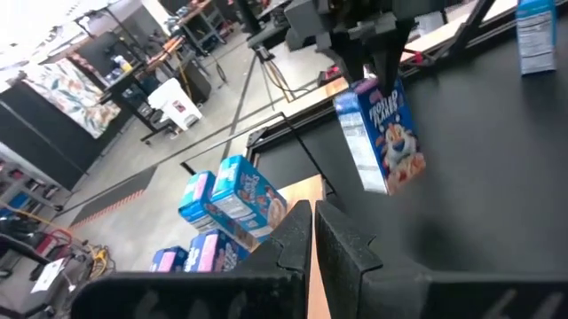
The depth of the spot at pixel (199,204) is 15 in.
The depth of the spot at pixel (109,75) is 142 in.
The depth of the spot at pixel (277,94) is 125 in.
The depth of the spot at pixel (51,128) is 177 in.
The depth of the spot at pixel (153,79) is 163 in.
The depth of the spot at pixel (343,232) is 3 in.
